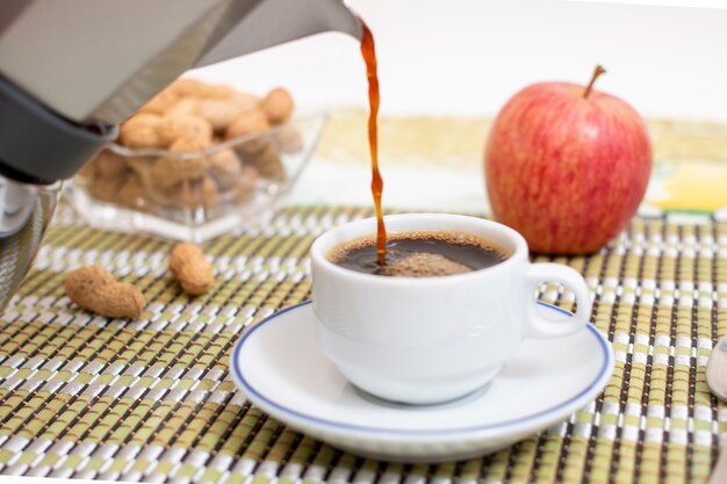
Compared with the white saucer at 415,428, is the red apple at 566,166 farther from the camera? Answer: yes
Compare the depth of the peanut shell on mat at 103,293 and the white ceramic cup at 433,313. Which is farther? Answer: peanut shell on mat
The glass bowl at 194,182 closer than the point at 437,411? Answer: no
